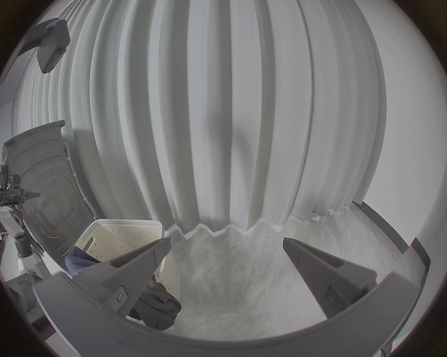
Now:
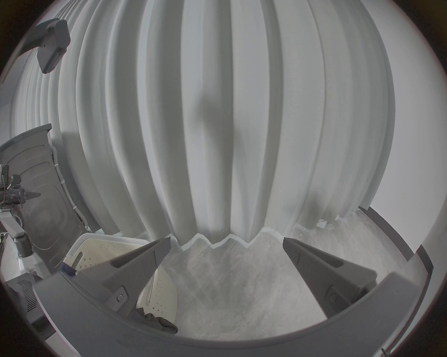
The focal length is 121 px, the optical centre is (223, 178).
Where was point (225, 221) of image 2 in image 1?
[225, 211]
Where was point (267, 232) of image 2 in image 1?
[263, 222]
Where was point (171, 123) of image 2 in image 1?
[179, 123]
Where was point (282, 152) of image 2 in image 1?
[275, 148]
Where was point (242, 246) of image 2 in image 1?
[241, 234]
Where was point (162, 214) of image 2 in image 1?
[168, 205]
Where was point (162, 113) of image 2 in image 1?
[172, 114]
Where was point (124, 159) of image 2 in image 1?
[136, 154]
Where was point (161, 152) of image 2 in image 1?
[171, 148]
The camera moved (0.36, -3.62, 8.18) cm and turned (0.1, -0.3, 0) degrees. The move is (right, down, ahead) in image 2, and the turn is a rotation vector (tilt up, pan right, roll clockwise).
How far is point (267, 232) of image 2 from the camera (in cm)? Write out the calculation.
Same point in image 1: (263, 222)
Lens distortion: too large to triangulate
Depth ~ 74.8 cm
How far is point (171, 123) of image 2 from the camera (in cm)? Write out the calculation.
Same point in image 1: (179, 123)
Lens distortion: too large to triangulate
Depth ~ 41.4 cm
